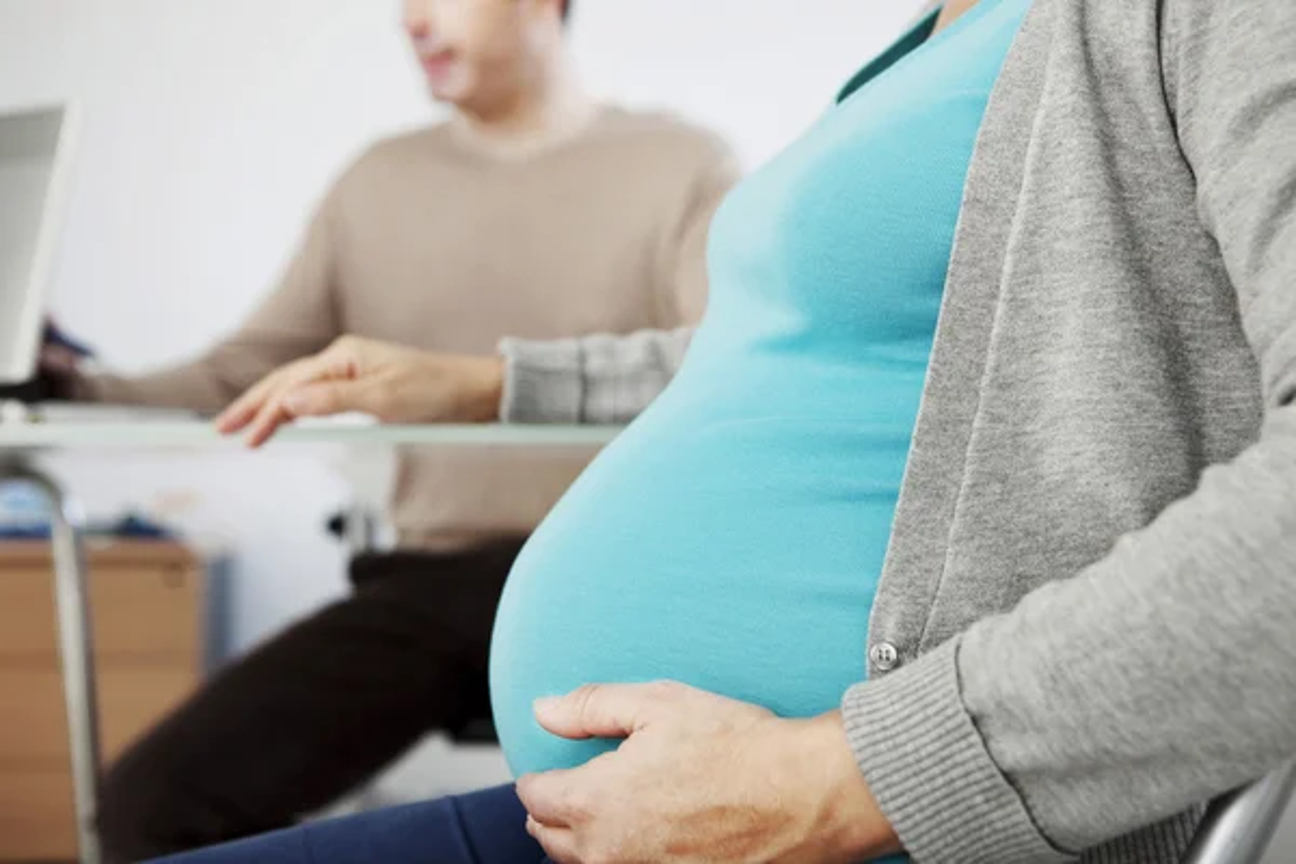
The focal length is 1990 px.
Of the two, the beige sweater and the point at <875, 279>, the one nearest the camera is the point at <875, 279>.
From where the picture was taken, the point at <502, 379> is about 1.27 m away.
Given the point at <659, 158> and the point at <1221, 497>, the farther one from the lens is the point at <659, 158>.
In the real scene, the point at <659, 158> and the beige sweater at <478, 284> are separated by 0.23 m, point to point.
